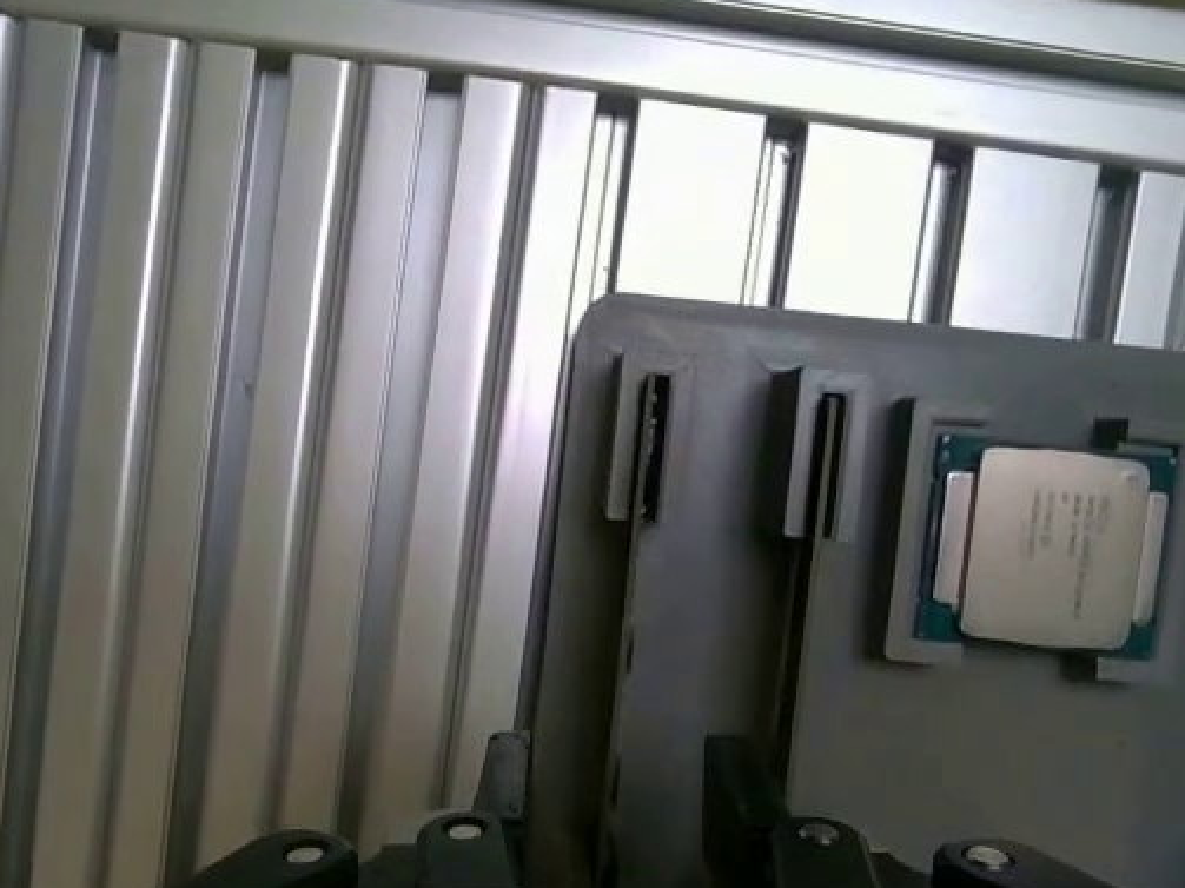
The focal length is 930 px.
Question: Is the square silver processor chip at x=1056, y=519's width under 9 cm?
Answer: Yes.

